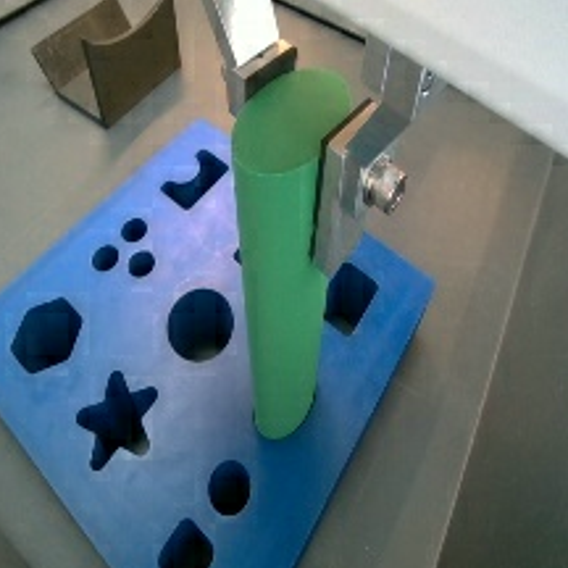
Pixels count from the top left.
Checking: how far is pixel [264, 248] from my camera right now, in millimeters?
134 millimeters

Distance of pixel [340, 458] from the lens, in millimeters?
228 millimeters

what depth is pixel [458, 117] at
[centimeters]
47.1 centimeters

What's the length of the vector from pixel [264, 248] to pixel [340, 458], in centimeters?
13.0 centimeters

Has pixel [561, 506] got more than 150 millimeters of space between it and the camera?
yes

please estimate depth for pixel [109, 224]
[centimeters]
30.1 centimeters

